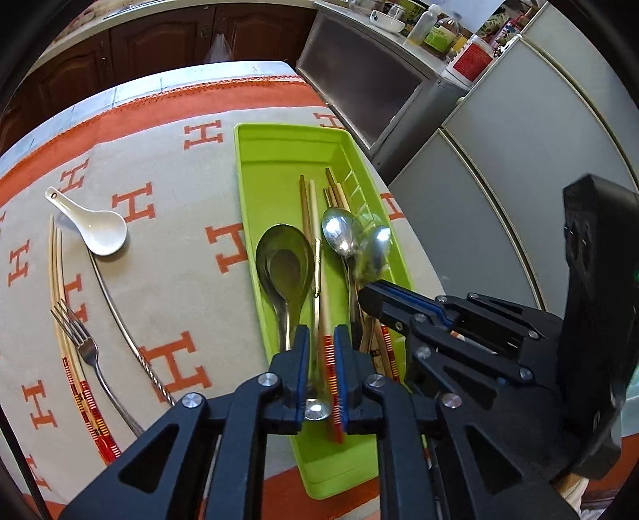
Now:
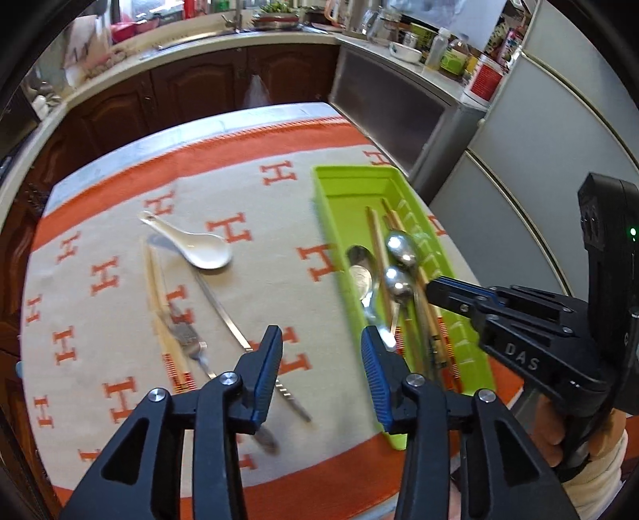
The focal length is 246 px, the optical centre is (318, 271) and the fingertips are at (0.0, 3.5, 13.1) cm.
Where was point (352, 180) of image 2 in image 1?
[288, 143]
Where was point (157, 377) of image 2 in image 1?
[60, 383]
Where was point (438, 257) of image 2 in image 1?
[388, 248]
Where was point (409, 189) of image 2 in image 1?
[362, 159]
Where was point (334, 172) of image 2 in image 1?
[264, 132]
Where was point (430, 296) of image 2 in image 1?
[363, 304]
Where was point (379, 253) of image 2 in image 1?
[311, 238]
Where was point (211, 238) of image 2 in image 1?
[111, 216]
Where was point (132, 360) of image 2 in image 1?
[41, 361]
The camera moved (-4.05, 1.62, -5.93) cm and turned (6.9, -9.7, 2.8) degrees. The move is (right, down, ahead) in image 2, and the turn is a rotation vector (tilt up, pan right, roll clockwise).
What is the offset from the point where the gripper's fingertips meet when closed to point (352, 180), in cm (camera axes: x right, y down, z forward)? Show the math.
In image 1: (288, 143)
Lens distortion: too large to triangulate
Depth ≈ 29.8 cm
Right of the camera ≈ 4.4 cm
Down from the camera ≈ -11.7 cm
Offset = (right, down, depth) − fingertips = (4.4, -11.7, 29.8) − (0.0, 3.5, 13.1) = (4.4, -15.2, 16.7) cm
Would closing now pinch that exact spot? no
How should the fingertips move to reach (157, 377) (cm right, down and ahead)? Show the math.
In image 1: (60, 383)
Lens distortion: too large to triangulate
Depth ≈ 18.2 cm
Right of the camera ≈ -15.3 cm
Down from the camera ≈ 10.1 cm
Offset = (right, down, depth) − fingertips = (-15.3, 10.1, 18.2) − (0.0, 3.5, 13.1) = (-15.3, 6.6, 5.1) cm
Would closing now pinch that exact spot? no
